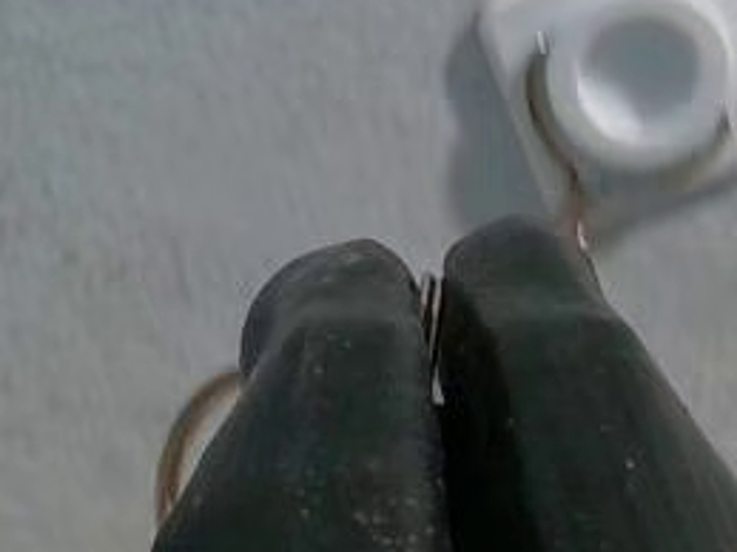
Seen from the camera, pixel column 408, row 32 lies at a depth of 20.7 centimetres.
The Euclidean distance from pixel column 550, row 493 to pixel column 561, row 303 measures 1.9 centimetres.
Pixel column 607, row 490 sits 6.5 centimetres from the camera.
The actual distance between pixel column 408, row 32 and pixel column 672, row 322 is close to 7.1 centimetres.
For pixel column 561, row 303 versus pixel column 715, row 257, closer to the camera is pixel column 561, row 303.
